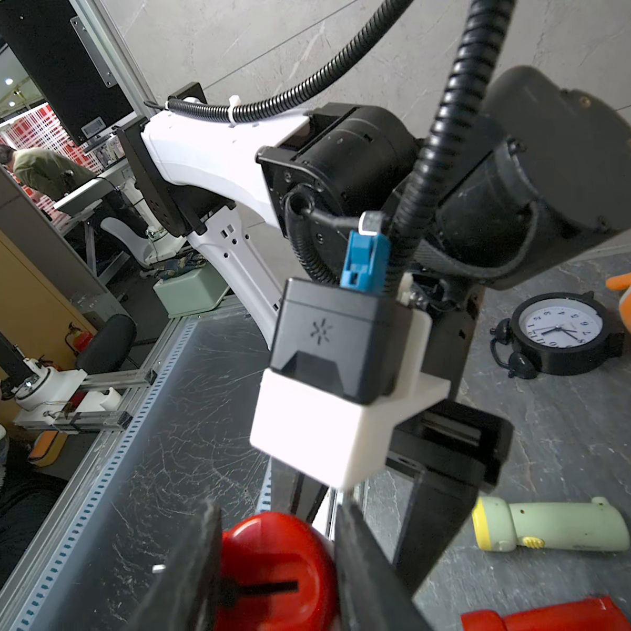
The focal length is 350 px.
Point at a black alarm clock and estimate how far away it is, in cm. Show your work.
Pixel: (559, 334)
Edges: (552, 292), (560, 374)
Size in the image = √((560 − 552)² + (374 − 292)²) = 82 px
Physical size ≈ 10.8 cm
Distance from the camera = focal length × physical size / size in the image = 350 × 10.8 / 82 = 46.1 cm
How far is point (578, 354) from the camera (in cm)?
42.5
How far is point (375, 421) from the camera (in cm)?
9.1
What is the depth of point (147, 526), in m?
0.57
